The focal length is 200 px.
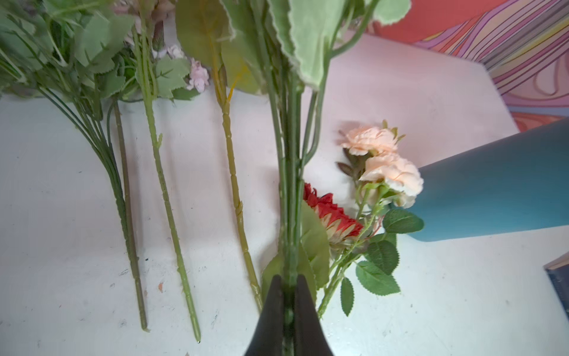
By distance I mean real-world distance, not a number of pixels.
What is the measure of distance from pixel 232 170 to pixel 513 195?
29.0cm

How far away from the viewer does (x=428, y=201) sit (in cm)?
25.4

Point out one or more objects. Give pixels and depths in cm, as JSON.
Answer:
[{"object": "leafy stem", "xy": [291, 215], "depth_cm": 7.7}]

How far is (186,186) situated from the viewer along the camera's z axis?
223mm

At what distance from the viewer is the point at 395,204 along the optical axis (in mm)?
262

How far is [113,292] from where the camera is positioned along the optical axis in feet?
0.579

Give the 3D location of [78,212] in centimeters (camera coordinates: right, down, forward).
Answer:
(-19.6, 3.3, 18.7)

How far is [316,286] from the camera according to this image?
0.594 feet

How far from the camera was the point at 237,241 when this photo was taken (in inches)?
8.72

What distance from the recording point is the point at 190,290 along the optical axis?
19.2 centimetres

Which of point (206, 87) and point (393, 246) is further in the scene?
point (206, 87)

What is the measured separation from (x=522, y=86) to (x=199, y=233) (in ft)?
2.878

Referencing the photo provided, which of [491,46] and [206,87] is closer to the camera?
[206,87]

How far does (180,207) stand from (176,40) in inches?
8.85

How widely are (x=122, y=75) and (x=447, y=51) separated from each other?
0.755 metres

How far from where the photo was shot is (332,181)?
288mm

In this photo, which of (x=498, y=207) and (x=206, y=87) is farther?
(x=206, y=87)

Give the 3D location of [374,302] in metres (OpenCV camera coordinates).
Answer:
(0.110, 0.149, 0.249)
